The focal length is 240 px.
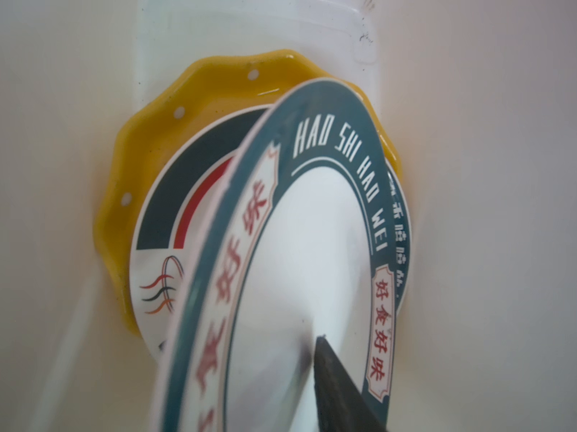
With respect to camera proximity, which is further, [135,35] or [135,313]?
[135,35]

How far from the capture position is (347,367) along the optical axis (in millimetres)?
123

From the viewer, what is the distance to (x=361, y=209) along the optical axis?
0.420ft

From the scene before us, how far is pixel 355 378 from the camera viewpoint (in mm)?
129

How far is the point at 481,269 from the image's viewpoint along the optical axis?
0.137m

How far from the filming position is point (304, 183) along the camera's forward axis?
0.290ft

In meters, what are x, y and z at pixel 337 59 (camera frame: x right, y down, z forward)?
(0.038, -0.116, 0.194)

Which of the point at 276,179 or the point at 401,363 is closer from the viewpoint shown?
the point at 276,179

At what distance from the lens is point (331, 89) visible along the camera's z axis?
3.28 inches

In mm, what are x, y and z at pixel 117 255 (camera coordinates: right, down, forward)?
(-91, 20, 124)

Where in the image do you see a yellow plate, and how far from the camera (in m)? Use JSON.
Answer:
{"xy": [154, 149], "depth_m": 0.127}

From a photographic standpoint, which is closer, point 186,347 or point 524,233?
point 186,347

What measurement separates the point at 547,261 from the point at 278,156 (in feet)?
0.414

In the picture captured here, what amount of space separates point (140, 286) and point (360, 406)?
114mm

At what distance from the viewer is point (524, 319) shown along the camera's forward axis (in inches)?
4.65

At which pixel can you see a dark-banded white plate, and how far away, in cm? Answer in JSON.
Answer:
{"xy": [161, 209], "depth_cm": 12.2}

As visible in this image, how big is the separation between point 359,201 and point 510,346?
9.5 centimetres

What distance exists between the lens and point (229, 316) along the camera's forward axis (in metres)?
0.060

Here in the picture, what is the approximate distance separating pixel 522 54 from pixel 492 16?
0.026 metres
